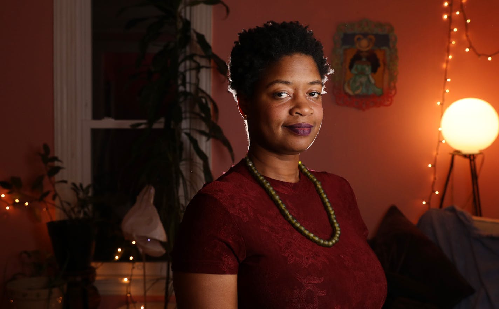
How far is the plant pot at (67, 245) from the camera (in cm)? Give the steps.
Edges: (70, 219), (70, 272)
Actual span ~ 31.0 cm
Apparent span = 272 - 219 = 53 px
Focal length ~ 490 px
Depth = focal length * actual span / apparent span = 490 * 31.0 / 53 = 286.6 cm
